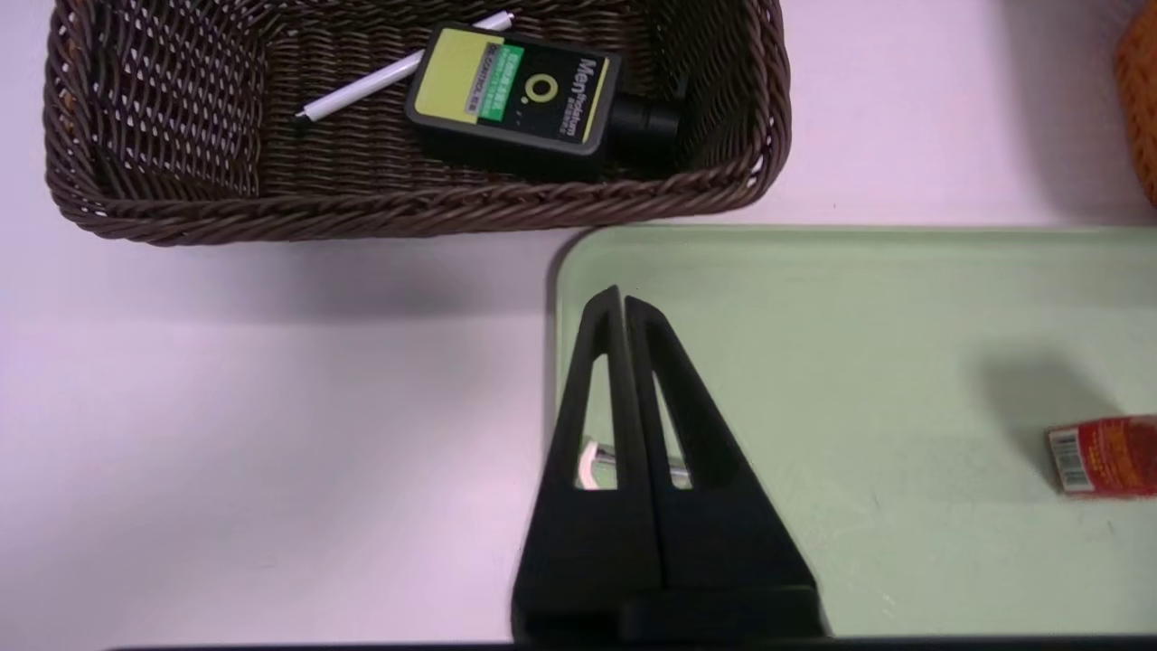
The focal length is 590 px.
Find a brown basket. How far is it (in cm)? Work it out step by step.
Location: (407, 204)
Opposite edges: (43, 123), (791, 123)
Size in the image = 791 − 43 = 748 px
Real size ≈ 29.8 cm
Distance = focal length × real size / size in the image = 590 × 29.8 / 748 = 23.5 cm
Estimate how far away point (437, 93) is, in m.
0.290
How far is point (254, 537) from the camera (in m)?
0.291
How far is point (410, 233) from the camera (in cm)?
22.8
